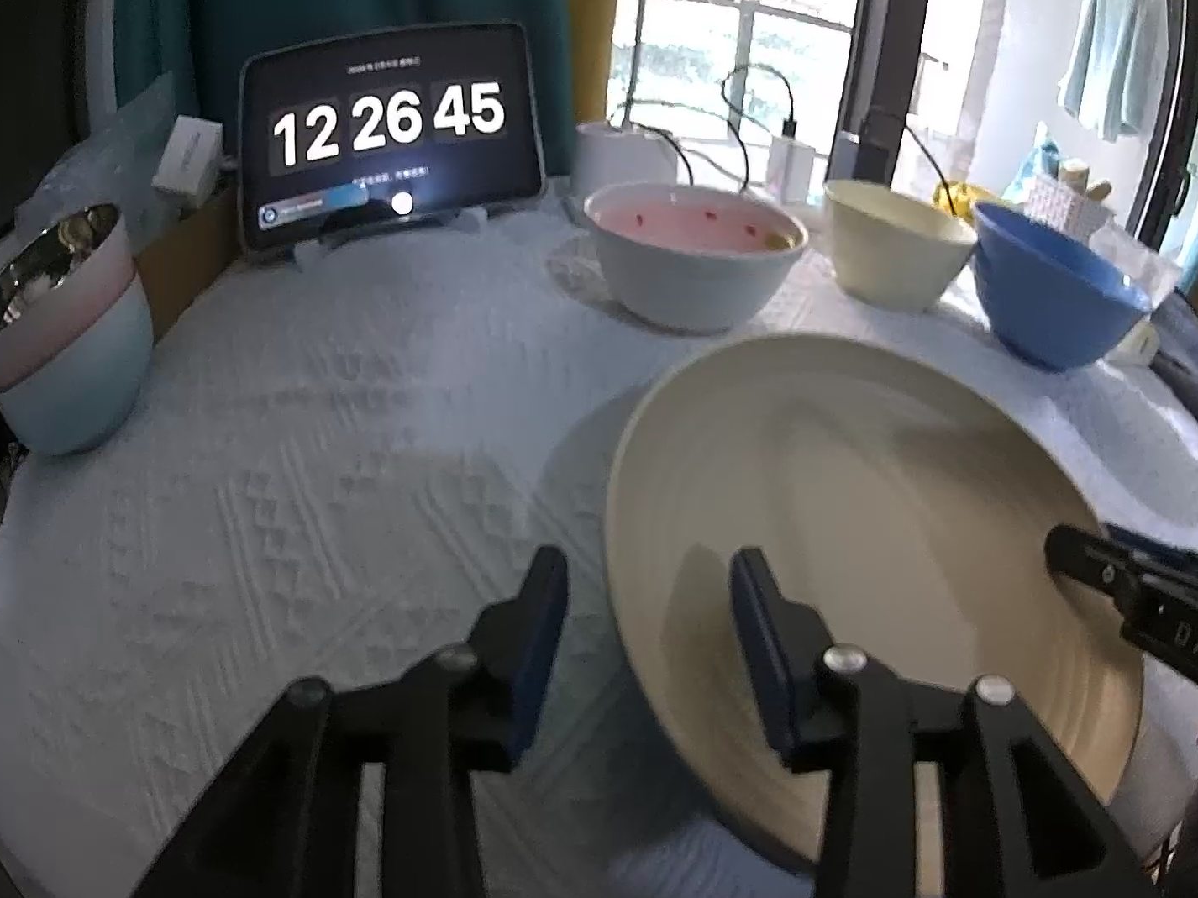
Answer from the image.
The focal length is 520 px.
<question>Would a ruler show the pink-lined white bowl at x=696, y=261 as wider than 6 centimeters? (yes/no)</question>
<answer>yes</answer>
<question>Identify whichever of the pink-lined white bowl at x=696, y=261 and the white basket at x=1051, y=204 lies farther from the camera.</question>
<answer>the white basket</answer>
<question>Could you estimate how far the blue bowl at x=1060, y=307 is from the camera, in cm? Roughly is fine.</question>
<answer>24 centimeters</answer>
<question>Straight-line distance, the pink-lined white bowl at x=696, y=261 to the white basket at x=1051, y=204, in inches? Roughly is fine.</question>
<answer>22 inches</answer>
